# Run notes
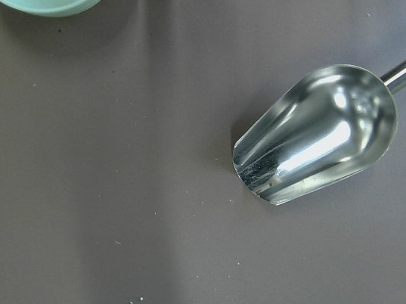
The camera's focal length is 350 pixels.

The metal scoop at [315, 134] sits 318 millimetres from the camera.
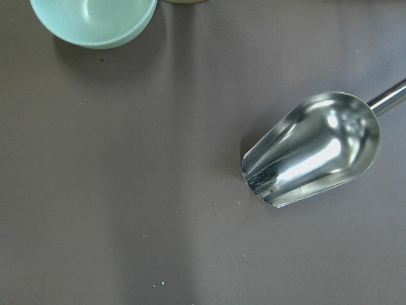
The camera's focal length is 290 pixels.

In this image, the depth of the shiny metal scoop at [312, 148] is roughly 320 millimetres.
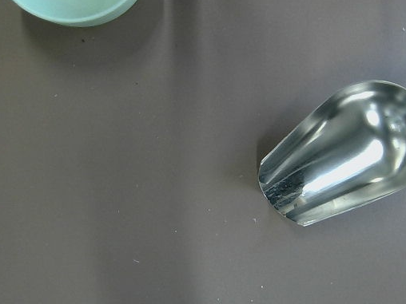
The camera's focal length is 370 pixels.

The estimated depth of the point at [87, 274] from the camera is 353 millimetres.
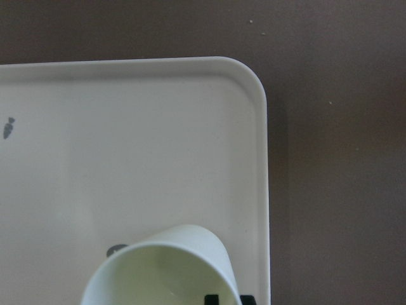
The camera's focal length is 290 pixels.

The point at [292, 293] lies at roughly 209 millimetres from the camera.
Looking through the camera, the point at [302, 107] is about 211 millimetres away.
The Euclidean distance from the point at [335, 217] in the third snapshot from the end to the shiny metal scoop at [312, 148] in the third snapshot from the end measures 93 millimetres.
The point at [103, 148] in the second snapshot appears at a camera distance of 351 millimetres.
